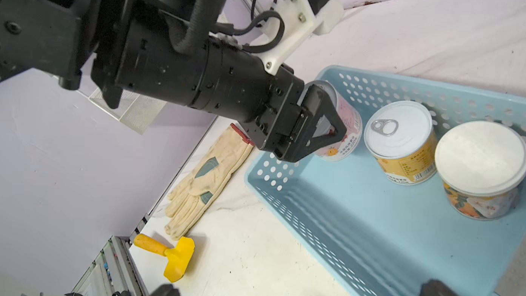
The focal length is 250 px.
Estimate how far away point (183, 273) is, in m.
0.428
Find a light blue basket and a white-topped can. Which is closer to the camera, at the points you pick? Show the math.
Light blue basket: pixel (386, 233), depth ≈ 30.0 cm
White-topped can: pixel (481, 153), depth ≈ 21.7 cm
Depths: 21.7 < 30.0
Closer: white-topped can
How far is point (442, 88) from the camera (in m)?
0.263
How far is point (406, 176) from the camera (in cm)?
29.7
